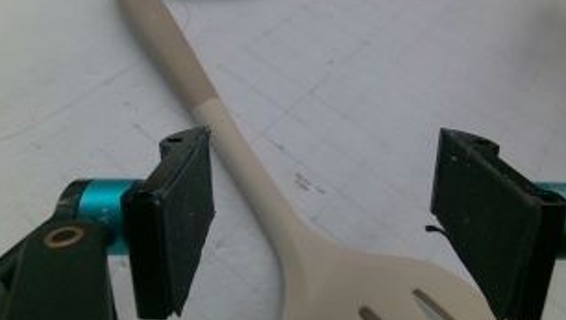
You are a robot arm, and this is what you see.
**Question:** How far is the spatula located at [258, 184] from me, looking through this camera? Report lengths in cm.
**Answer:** 18.1 cm.

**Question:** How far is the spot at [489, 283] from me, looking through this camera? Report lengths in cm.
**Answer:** 8.3 cm.

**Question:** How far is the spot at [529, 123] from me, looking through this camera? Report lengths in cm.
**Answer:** 22.8 cm.

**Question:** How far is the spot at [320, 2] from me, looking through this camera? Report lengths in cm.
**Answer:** 26.6 cm.

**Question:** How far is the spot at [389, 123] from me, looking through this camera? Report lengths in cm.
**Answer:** 21.5 cm.

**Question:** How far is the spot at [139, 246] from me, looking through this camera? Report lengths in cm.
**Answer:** 7.2 cm.

